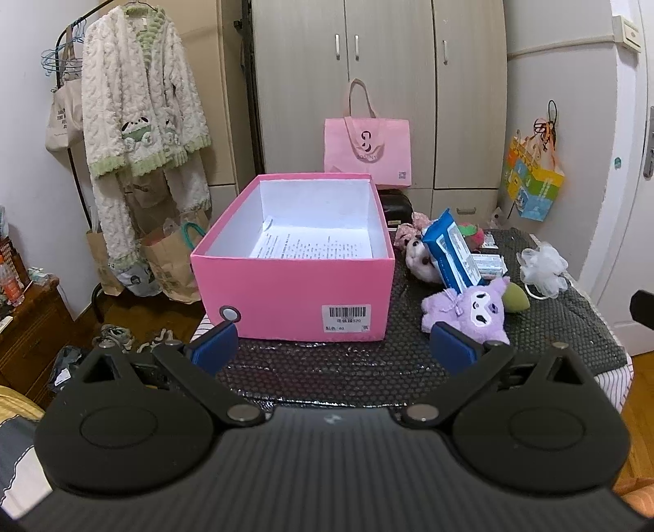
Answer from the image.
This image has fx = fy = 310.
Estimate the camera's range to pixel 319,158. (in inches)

46.7 in from the camera.

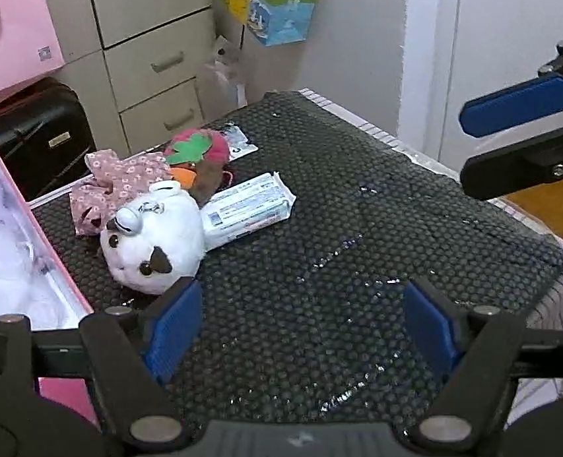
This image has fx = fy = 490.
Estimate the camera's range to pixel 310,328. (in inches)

13.6 in from the camera.

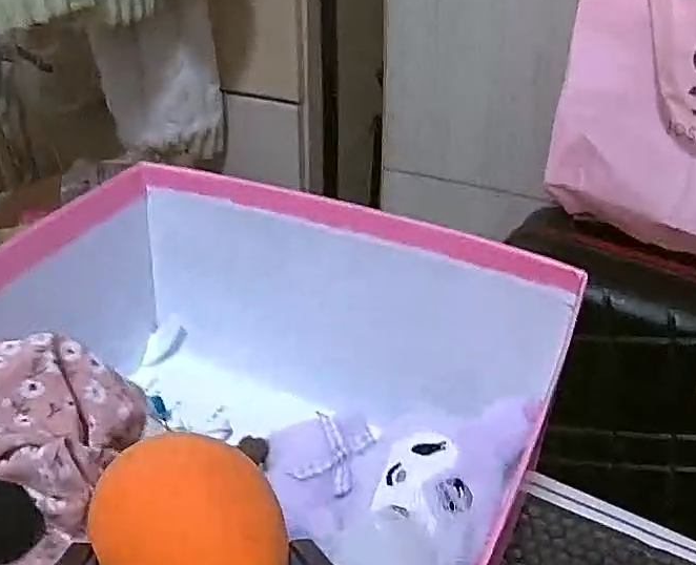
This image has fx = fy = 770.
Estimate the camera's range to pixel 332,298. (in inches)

13.5 in from the camera.

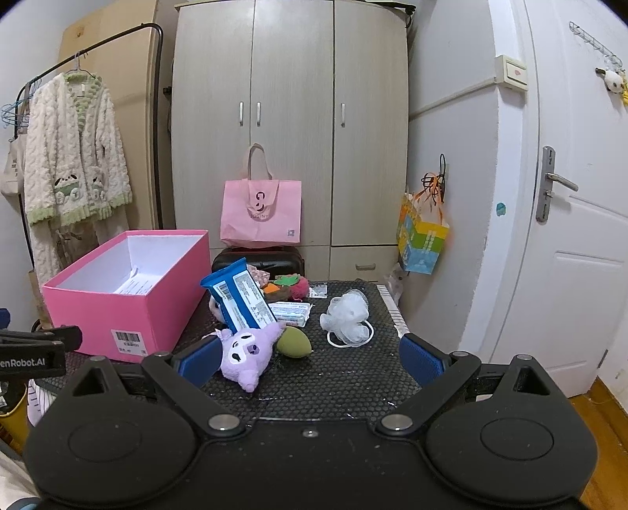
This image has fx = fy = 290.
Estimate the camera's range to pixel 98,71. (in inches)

37.3 in from the camera.

